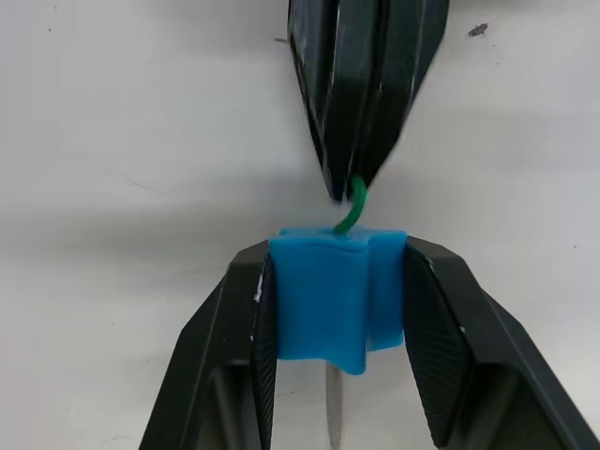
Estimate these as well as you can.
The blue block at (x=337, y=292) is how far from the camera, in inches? 3.2 inches.
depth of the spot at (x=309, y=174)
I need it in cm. 10.2 centimetres.
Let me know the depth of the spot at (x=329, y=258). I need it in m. 0.081 metres.
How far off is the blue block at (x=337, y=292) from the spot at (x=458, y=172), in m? 0.050 metres.
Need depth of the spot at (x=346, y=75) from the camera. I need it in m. 0.071 metres.
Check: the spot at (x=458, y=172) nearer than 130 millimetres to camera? Yes.
